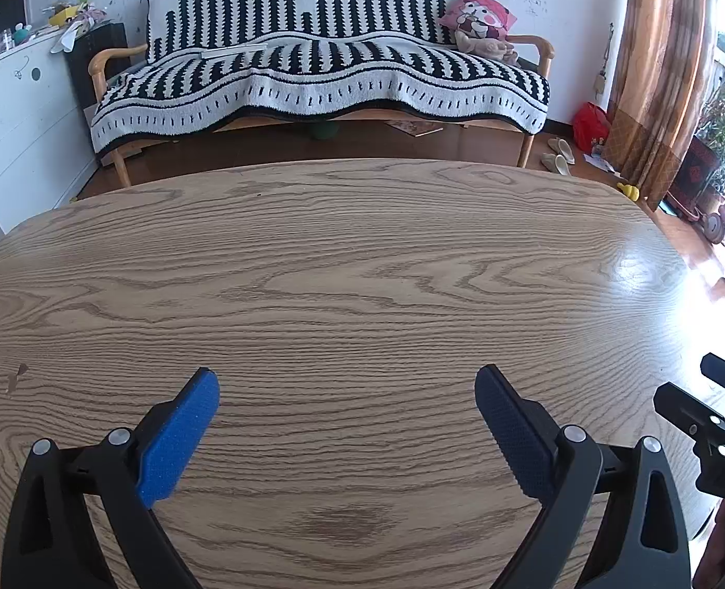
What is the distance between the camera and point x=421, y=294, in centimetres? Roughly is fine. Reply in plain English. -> In camera coordinates, point x=421, y=294 has a depth of 25 centimetres.
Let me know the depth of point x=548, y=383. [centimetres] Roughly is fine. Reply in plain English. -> In camera coordinates, point x=548, y=383 has a depth of 20 centimetres.
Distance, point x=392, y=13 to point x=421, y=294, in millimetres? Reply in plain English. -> Straight-line distance, point x=392, y=13 to point x=421, y=294: 1421 millimetres.
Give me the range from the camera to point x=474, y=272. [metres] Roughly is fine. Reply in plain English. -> The camera is separated from point x=474, y=272 by 0.27 metres.
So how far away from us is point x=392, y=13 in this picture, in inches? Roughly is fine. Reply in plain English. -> Point x=392, y=13 is at a depth of 39 inches.
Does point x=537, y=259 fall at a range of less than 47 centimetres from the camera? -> yes
